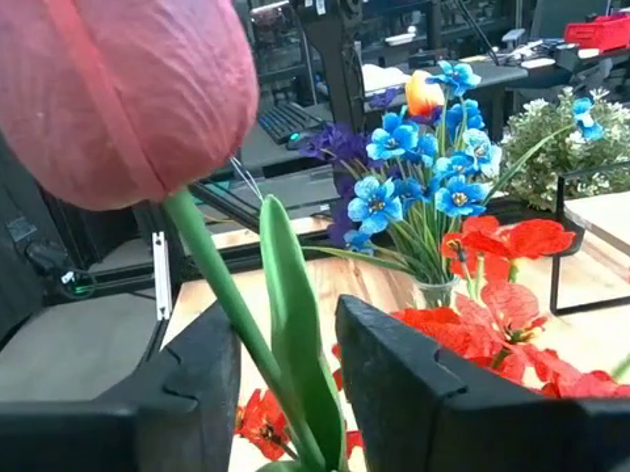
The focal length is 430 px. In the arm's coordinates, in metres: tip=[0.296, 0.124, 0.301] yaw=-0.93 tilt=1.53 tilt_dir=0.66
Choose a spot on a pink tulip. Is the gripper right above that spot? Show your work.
Pink tulip: pixel (118, 91)
Going straight down, the gripper lands at: (295, 308)
Offset right in the picture ≈ -0.019 m
Offset up in the picture ≈ -0.017 m (as if seen from straight overhead; perspective puts the point's pixel above the landing spot)
Picture right, in the arm's axes = (cos(yaw), sin(yaw)) = (cos(-0.93), sin(-0.93)) = (0.598, -0.802)
Picture up, in the arm's axes = (-sin(yaw), cos(yaw)) = (0.802, 0.598)
Move = offset right × picture right + offset up × picture up = -0.019 × (0.598, -0.802) + (-0.017) × (0.802, 0.598) = (-0.025, 0.005) m
Target = tip + move = (0.296, 0.124) + (-0.025, 0.005) = (0.271, 0.129) m
Distance to move = √((-0.025)² + 0.005²) = 0.025 m
Lined up (within 0.02 m)? 0.025 ≥ 0.02, so no
